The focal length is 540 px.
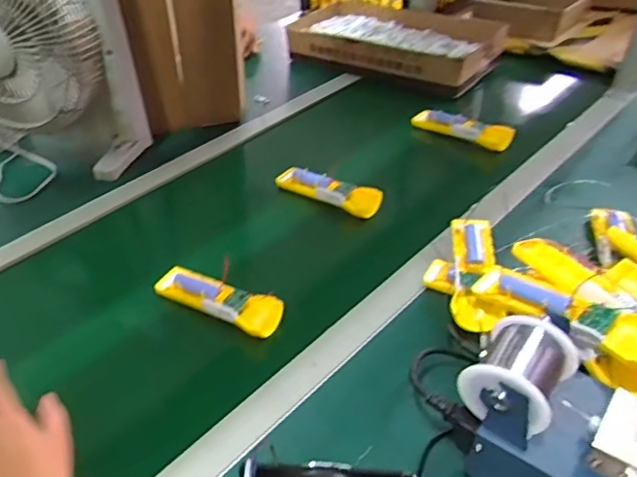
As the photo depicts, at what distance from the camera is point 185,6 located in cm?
84.1

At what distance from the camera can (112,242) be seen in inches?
39.18

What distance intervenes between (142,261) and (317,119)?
0.50 metres

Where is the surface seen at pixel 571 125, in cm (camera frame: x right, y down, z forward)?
(41.5, -19.1, 99.5)

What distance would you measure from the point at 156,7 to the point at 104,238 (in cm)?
43.0

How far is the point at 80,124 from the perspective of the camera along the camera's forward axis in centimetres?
86.5

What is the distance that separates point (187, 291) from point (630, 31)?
0.98 metres

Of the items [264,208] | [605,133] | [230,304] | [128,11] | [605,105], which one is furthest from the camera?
[264,208]

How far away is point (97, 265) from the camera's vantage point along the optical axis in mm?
1003

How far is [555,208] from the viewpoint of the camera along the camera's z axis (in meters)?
0.79

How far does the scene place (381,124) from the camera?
1.16m

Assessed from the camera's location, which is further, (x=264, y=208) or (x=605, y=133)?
(x=264, y=208)

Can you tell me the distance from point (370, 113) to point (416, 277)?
573 millimetres

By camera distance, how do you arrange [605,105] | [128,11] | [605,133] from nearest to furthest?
[128,11], [605,133], [605,105]

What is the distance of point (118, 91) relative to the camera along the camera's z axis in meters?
0.82

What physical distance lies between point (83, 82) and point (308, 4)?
2.780ft

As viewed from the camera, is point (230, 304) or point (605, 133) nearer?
point (230, 304)

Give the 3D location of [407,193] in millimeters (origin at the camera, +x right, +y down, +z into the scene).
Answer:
(182, -97, 1210)

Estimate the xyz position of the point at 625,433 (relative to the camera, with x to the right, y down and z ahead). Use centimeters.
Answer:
(21.9, 14.3, 43.4)

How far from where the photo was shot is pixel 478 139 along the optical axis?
3.083 feet

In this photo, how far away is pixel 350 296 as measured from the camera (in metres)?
1.26

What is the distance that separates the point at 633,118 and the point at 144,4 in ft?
2.61

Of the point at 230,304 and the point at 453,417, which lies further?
the point at 230,304
